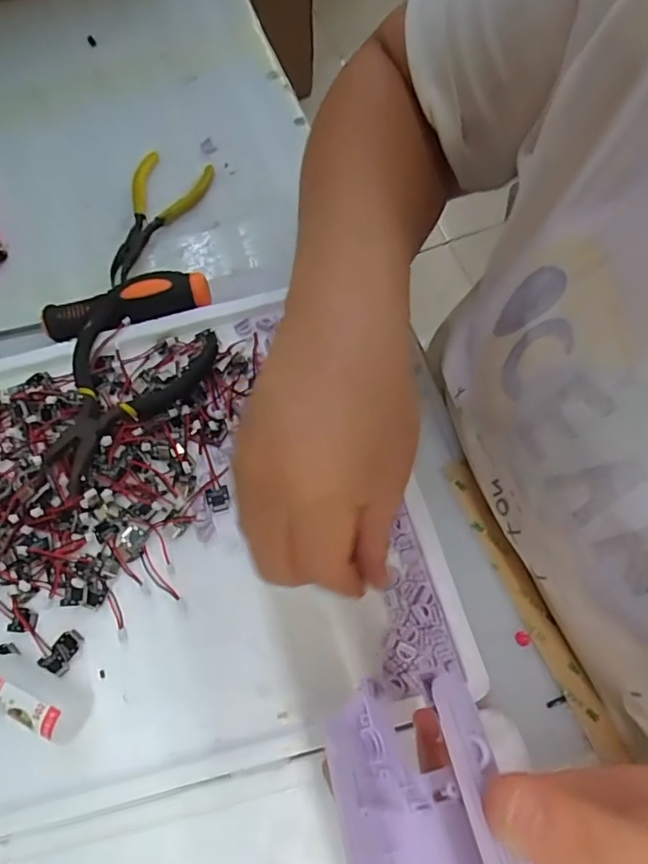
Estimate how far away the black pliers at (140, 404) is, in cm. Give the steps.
Opposite edges: (122, 307), (41, 469)
True span across the line of sight ≈ 10.4 cm
Span in the image = sqrt((122 - 41)^2 + (469 - 307)^2) = 181 px
Focal length ≈ 550 px
Distance = focal length * true span / span in the image = 550 * 10.4 / 181 = 31.6 cm
